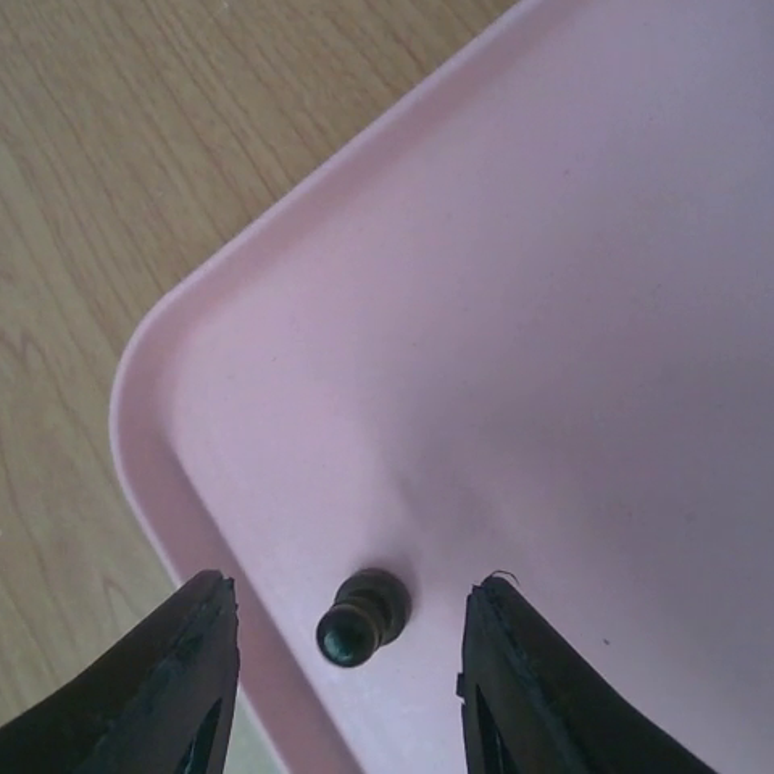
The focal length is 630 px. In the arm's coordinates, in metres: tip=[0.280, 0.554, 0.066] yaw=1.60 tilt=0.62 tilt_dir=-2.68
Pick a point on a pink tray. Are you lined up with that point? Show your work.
Pink tray: pixel (639, 242)
Spot straight below the gripper: (413, 564)
Error right in the image ~ 0.047 m
Error up in the image ~ 0.067 m
Image right, in the arm's axes = (cos(yaw), sin(yaw)) = (cos(1.60), sin(1.60)) = (-0.029, 1.000)
Image up, in the arm's axes = (-sin(yaw), cos(yaw)) = (-1.000, -0.029)
Move = error right * image right + error up * image up = 0.047 * (-0.029, 1.000) + 0.067 * (-1.000, -0.029) = (-0.068, 0.045) m
New position = tip + move = (0.280, 0.554) + (-0.068, 0.045) = (0.212, 0.599) m
Distance to move = sqrt((-0.068)**2 + 0.045**2) = 0.082 m
Lined up (within 0.02 m)? 0.082 >= 0.02, so no
